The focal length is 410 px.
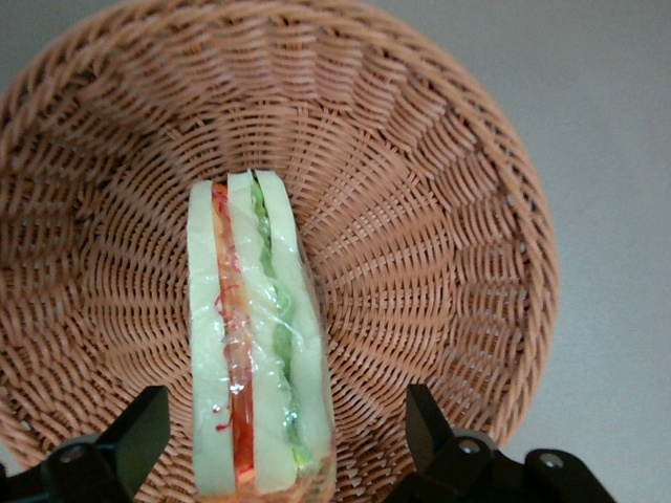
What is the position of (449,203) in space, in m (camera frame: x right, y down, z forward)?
(0.061, -0.029, 0.225)

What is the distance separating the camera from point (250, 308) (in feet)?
0.509

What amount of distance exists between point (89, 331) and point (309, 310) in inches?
6.22

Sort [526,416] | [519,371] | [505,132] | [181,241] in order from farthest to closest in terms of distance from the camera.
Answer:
1. [526,416]
2. [181,241]
3. [519,371]
4. [505,132]

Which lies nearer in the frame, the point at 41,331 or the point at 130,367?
the point at 41,331

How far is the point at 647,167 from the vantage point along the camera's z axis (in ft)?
0.780

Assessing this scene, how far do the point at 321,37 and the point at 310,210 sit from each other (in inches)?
3.40

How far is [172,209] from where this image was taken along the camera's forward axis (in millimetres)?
225

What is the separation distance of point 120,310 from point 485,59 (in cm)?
25.3

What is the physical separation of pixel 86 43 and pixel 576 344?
31.1 cm

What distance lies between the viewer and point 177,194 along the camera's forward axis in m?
0.225

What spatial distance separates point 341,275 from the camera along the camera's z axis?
0.775 ft

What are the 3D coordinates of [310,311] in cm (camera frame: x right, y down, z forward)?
(-1.1, 2.2, 16.5)

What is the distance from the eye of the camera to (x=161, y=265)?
231 mm

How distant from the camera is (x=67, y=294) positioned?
9.05 inches

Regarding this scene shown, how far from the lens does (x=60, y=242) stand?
0.723 feet

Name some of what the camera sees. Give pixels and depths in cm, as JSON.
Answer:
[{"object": "sandwich", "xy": [262, 346], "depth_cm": 14.7}]
